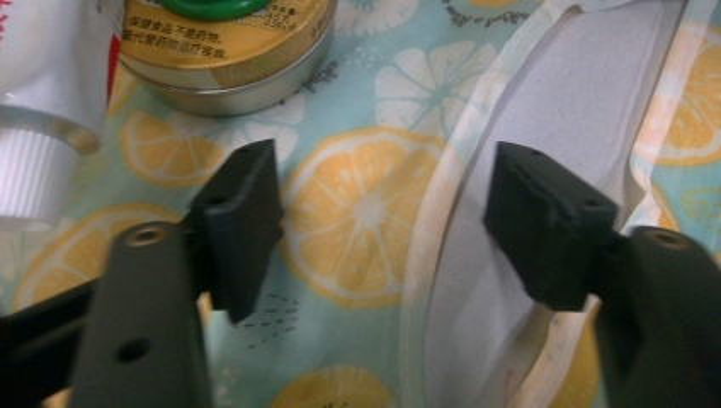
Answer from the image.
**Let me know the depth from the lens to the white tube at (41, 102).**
66 mm

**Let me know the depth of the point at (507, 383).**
90 mm

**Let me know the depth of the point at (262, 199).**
82 mm

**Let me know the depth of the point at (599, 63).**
121 mm

